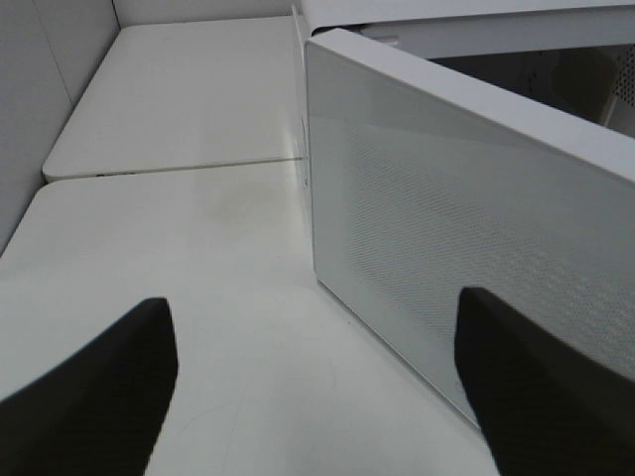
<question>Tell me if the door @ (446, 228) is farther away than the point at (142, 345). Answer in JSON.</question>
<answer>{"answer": true}</answer>
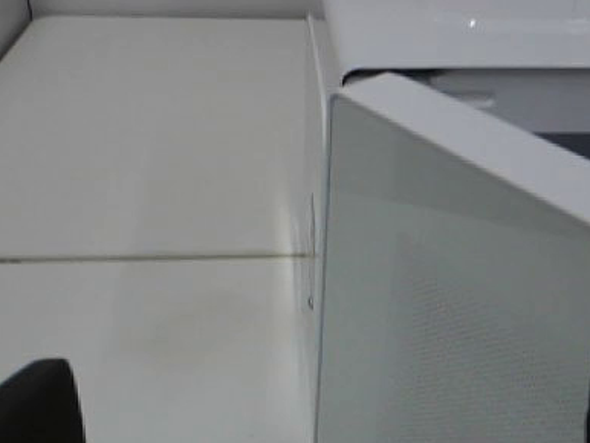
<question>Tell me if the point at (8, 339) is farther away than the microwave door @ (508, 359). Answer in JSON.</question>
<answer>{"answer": true}</answer>
